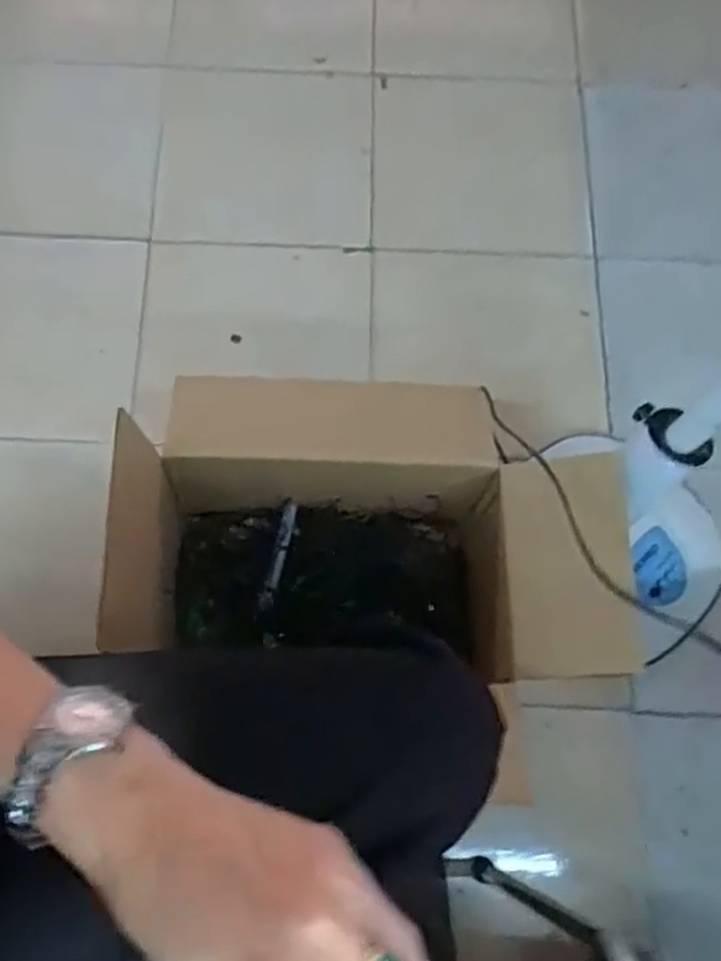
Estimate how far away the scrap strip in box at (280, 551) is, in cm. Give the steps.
Opposite edges: (293, 501), (262, 615)
True size ≈ 17.6 cm
Size in the image = √((293 − 262)² + (615 − 501)²) = 118 px
Focal length ≈ 790 px
Distance = focal length × true size ÷ size in the image = 790 × 17.6 ÷ 118 = 117.8 cm
